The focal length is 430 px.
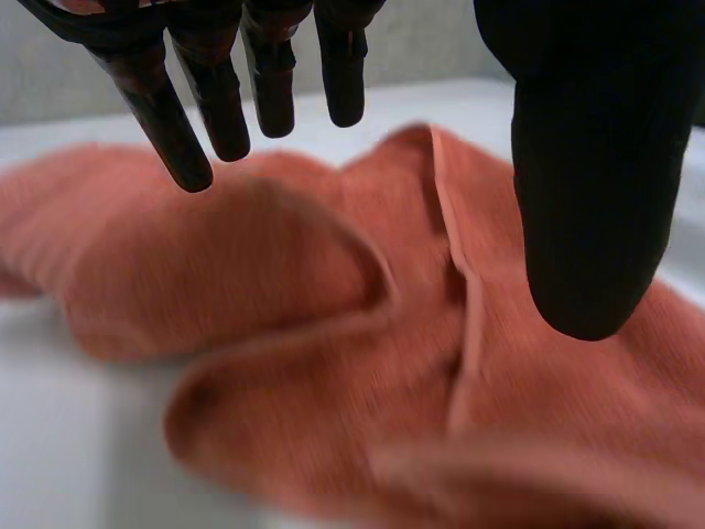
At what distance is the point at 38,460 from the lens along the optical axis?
194 mm

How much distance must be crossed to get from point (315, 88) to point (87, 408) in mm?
696

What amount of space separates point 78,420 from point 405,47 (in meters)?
0.84

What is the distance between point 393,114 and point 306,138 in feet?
0.62

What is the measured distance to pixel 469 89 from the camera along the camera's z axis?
87.6 centimetres

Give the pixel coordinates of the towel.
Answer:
(332,365)

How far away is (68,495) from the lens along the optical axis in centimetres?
18.3

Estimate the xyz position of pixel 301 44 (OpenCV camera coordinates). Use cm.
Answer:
(-9.0, -38.3, 73.6)

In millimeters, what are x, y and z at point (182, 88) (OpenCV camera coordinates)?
(-270, -283, 676)

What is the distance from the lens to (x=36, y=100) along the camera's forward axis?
1.966 feet

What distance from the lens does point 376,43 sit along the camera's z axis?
2.627 feet

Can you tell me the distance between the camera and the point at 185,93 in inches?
26.82

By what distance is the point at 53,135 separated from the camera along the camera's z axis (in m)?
0.60

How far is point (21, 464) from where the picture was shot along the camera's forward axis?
0.19 meters
